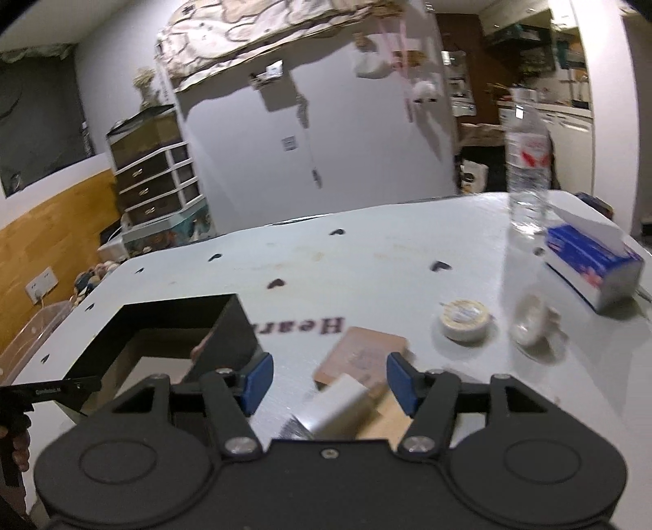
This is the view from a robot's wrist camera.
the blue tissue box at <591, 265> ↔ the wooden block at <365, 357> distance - 10.3 in
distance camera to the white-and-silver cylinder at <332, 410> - 7.4 in
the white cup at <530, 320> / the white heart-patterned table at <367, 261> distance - 9.9 in
